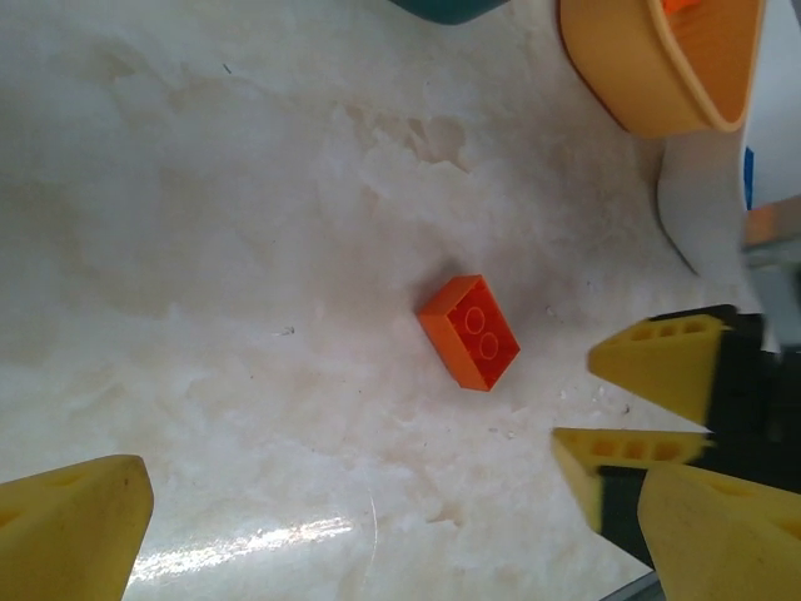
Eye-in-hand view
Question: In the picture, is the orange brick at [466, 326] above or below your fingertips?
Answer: above

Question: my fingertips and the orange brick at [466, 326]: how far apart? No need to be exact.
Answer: 0.14 m

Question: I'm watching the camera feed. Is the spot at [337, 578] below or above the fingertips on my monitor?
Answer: below

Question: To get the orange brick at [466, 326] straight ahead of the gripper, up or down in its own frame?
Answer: down

